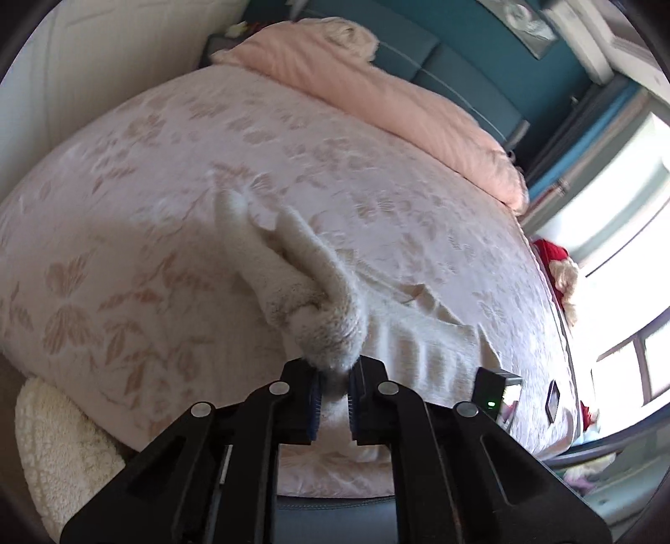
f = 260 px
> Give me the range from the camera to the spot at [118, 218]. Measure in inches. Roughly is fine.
9
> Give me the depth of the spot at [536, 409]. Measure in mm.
449
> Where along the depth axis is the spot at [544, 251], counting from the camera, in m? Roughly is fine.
1.56
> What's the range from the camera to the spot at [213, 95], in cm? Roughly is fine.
49
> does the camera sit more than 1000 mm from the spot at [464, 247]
No
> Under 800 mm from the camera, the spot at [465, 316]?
Yes
